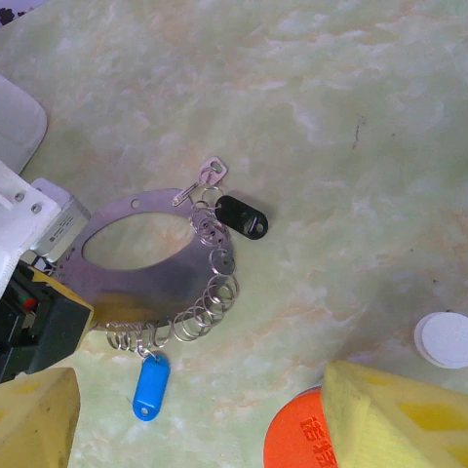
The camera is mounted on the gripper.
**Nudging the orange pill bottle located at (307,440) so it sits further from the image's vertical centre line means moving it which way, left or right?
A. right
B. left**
A.

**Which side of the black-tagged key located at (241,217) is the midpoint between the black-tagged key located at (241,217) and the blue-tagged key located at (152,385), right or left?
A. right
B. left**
B.

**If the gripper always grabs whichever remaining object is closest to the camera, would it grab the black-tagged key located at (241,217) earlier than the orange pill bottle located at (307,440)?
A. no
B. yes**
A.

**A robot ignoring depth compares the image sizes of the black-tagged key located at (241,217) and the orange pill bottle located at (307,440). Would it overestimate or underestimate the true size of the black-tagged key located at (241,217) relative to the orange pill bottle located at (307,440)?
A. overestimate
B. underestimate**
B.

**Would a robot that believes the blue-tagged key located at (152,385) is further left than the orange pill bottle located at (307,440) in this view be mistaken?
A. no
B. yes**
A.

